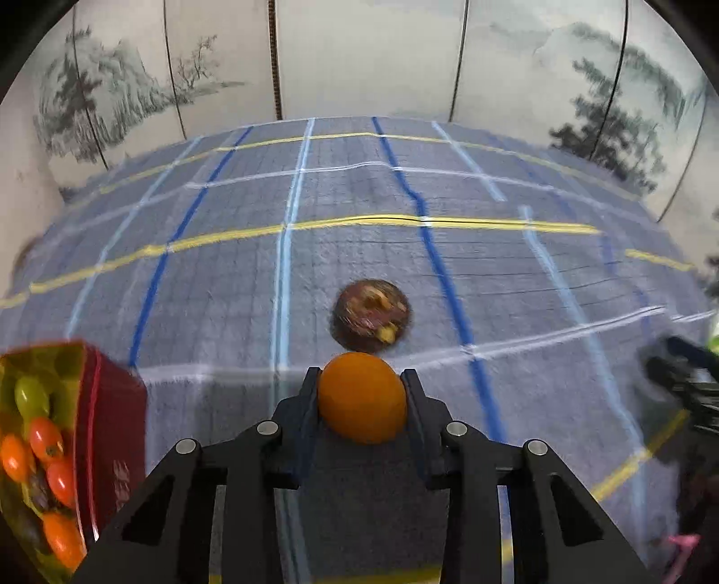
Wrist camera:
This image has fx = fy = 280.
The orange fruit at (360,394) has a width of 3.3 centimeters.
